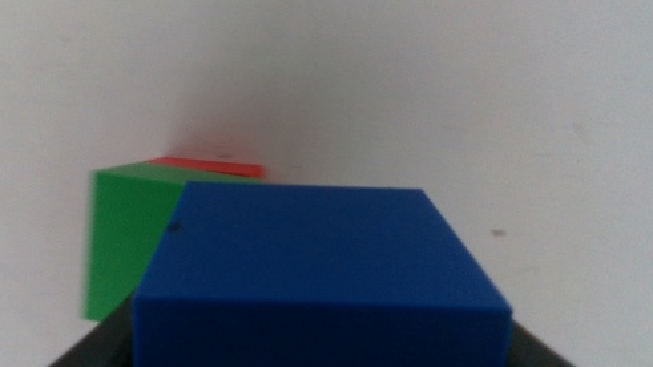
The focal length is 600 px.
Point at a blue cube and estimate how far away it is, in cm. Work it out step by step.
Position in the image: (319, 299)
Edge pixels: (136, 293), (500, 293)
Span in the image = 500 - 136 = 364 px
Physical span ~ 5.6 cm
Distance from the camera = focal length * physical span / span in the image = 600 * 5.6 / 364 = 9.2 cm
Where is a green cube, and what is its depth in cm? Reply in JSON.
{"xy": [137, 190], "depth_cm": 17.4}
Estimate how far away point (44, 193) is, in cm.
28.9
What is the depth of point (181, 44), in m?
0.29
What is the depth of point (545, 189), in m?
0.28
